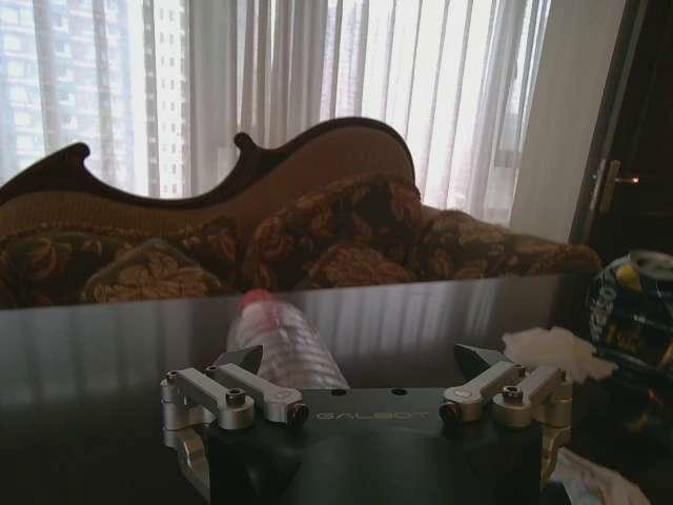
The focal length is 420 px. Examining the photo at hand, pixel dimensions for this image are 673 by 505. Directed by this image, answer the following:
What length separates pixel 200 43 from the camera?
1927mm

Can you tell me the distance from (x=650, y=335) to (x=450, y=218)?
4.166 feet

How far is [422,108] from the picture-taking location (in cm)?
249.5

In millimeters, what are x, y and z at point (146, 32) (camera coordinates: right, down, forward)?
(-852, -995, 1824)

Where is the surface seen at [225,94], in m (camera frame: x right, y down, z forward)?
(-0.558, -0.800, 2.035)

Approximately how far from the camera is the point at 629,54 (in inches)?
69.85

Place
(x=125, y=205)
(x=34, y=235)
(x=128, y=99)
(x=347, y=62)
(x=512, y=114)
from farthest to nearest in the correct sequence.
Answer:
(x=512, y=114) > (x=347, y=62) > (x=128, y=99) > (x=125, y=205) > (x=34, y=235)

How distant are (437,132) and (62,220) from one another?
6.776ft

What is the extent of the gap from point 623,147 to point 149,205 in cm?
203.7

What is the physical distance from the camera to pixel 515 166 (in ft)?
9.416

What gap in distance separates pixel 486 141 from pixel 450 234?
1.530m

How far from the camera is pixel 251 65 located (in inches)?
80.67

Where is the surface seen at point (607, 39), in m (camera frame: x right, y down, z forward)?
(1.197, -0.968, 1.838)

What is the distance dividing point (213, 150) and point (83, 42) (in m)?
0.679

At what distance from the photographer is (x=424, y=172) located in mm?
2610

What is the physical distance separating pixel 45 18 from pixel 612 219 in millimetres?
2622

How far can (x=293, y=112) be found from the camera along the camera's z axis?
2206mm

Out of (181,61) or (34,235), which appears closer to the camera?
(34,235)

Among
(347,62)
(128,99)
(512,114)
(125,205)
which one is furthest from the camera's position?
(512,114)

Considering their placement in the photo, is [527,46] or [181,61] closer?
[181,61]

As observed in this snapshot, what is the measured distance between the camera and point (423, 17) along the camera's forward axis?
2.345 metres

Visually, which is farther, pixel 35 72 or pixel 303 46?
pixel 303 46

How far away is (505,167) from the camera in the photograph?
286.6cm
